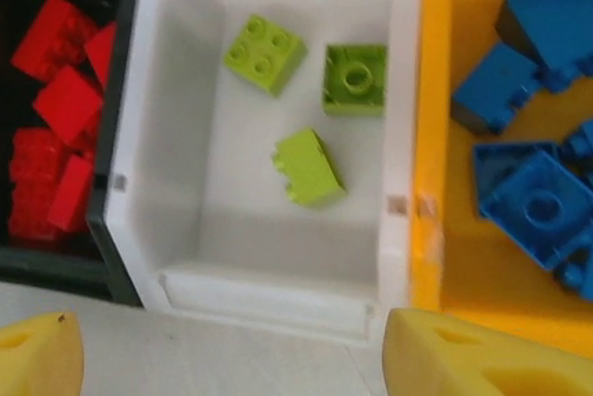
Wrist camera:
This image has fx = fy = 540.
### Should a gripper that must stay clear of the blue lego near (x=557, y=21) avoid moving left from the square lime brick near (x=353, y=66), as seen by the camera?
no

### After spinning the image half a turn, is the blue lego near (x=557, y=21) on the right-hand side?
no

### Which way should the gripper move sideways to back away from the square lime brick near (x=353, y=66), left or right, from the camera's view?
left

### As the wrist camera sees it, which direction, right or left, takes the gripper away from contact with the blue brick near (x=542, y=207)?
left

